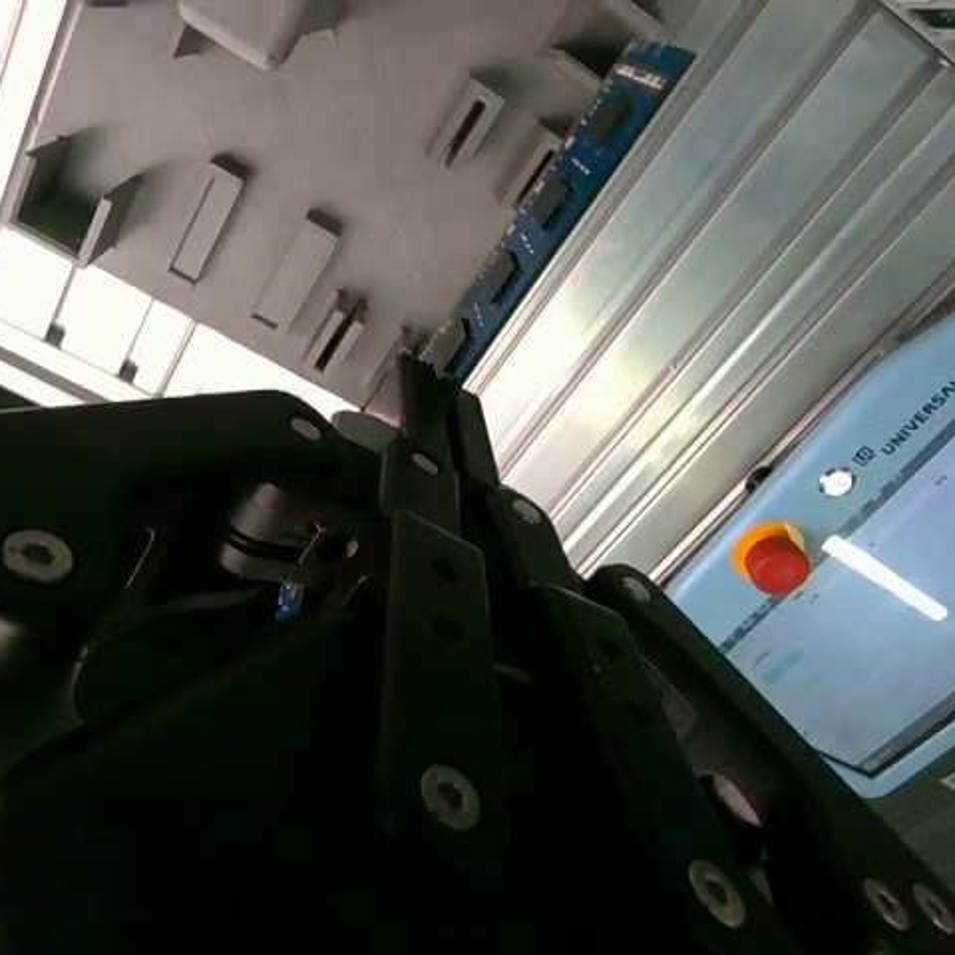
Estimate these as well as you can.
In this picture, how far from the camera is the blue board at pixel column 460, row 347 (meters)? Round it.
Around 0.17 meters.
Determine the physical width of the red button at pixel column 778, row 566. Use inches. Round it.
1 inch
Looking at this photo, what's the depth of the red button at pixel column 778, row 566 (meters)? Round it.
The depth is 0.39 meters.
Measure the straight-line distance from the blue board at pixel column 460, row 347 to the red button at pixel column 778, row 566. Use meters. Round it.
It comes to 0.30 meters.
